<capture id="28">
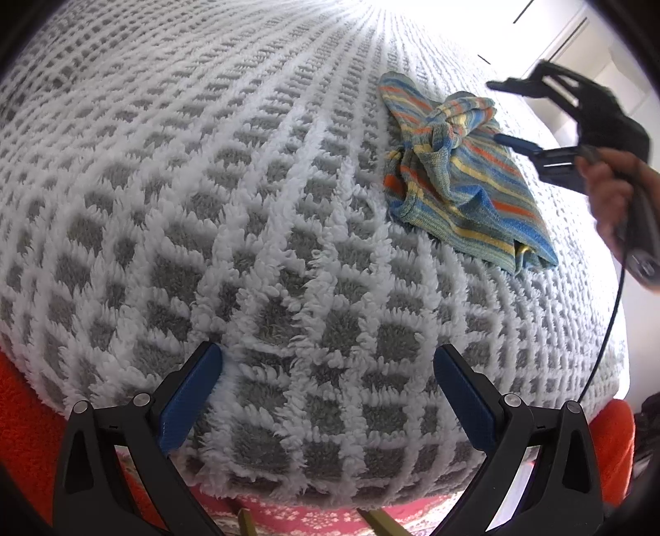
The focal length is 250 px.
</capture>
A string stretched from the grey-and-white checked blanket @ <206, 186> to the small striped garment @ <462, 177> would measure 22.1 cm.
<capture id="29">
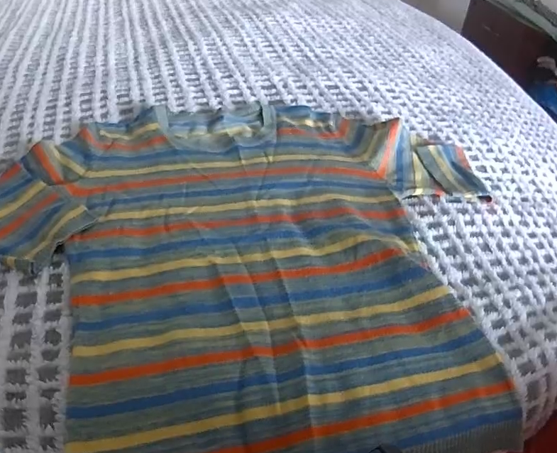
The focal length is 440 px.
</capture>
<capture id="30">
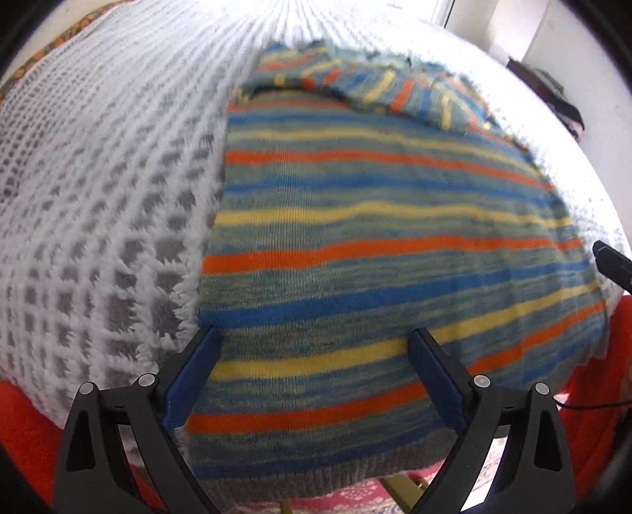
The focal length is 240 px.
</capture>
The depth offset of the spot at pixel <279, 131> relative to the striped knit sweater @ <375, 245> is 4.0 cm.
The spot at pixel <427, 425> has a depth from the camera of 8.2 cm.
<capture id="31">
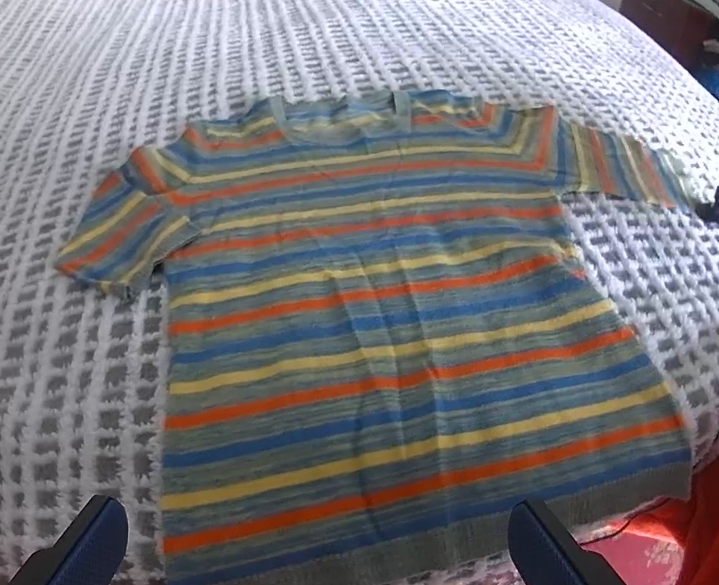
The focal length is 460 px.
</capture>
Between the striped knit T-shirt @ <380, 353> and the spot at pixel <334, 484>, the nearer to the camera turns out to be the spot at pixel <334, 484>.
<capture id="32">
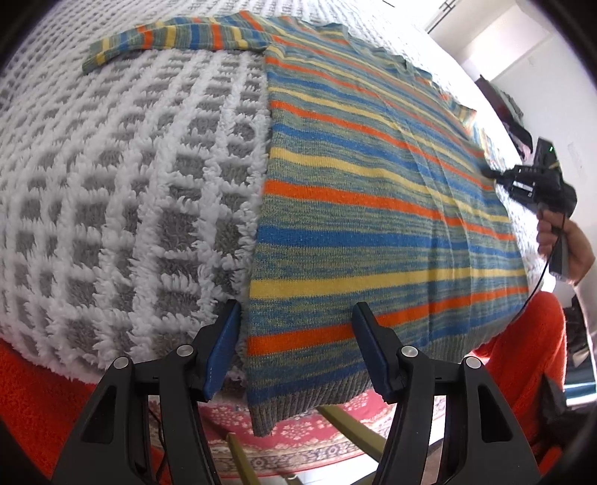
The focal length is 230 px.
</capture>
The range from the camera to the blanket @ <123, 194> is 9.0 cm.
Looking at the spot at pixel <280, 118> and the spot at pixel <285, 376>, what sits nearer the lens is the spot at pixel <285, 376>.
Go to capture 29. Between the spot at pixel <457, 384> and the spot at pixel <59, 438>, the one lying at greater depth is the spot at pixel <457, 384>.
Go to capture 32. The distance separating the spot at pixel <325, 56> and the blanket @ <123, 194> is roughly 26.6 cm.
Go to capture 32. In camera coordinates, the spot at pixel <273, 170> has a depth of 12.3 cm.
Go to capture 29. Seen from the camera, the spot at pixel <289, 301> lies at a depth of 35.7 cm.
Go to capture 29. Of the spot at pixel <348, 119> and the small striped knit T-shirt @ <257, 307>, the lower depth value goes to the small striped knit T-shirt @ <257, 307>.
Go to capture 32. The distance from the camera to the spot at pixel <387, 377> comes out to 6.5 cm.
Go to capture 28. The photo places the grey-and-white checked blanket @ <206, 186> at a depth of 15.5 cm.
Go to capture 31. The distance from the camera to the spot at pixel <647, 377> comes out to 29.3 cm.
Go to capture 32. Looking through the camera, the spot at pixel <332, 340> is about 10.7 cm away.
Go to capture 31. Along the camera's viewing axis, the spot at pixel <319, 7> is 71.5 cm out.
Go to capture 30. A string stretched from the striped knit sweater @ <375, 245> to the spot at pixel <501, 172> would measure 17.2 cm.
